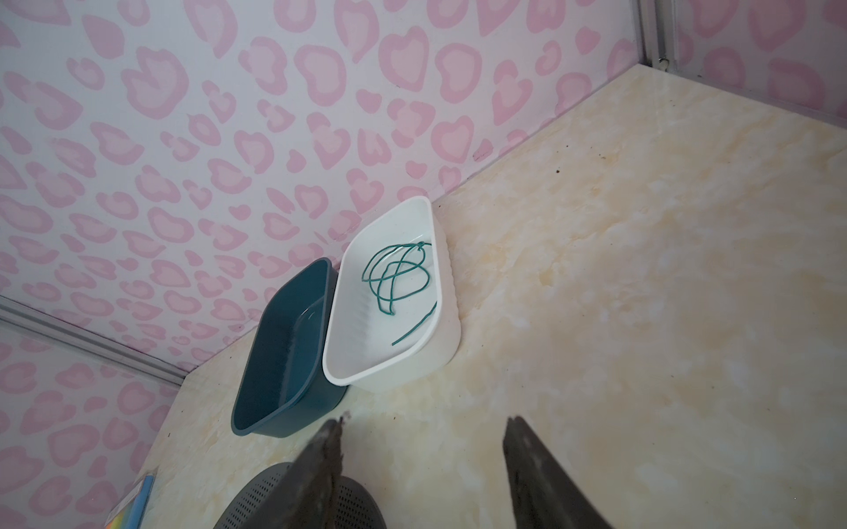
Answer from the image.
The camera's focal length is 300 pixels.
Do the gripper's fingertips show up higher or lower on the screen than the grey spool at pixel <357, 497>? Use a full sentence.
In the frame, the gripper's fingertips appear higher than the grey spool at pixel <357, 497>.
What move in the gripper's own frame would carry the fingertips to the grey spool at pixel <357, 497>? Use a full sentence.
That's 5.9 cm to the left, 22.6 cm down and 10.0 cm forward.
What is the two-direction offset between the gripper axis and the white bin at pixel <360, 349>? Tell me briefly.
Shift 7.6 cm to the left and 17.8 cm down.
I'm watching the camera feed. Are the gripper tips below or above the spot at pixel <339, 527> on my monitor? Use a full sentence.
The gripper tips appear above the spot at pixel <339, 527> in the image.
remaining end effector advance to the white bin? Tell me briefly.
Estimated 23.9 cm.
